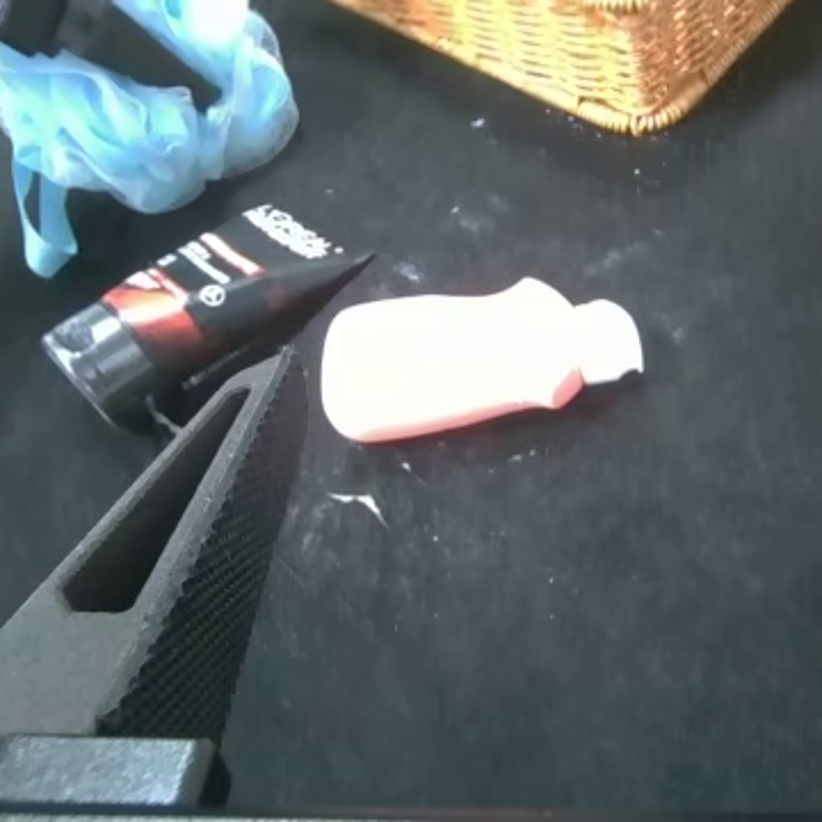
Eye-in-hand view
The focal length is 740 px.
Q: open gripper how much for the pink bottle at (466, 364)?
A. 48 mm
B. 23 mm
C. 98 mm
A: A
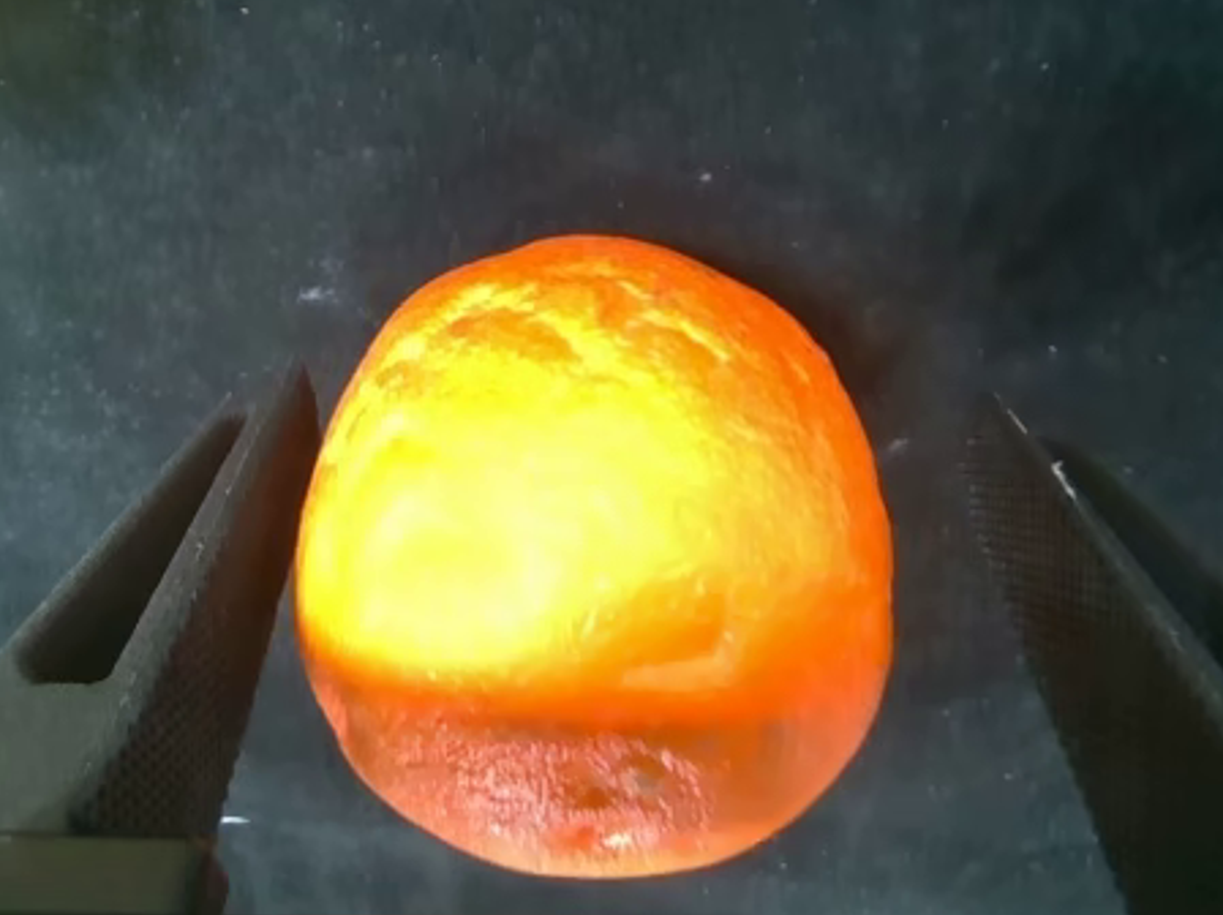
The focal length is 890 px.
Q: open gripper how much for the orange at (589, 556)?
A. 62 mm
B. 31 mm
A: A
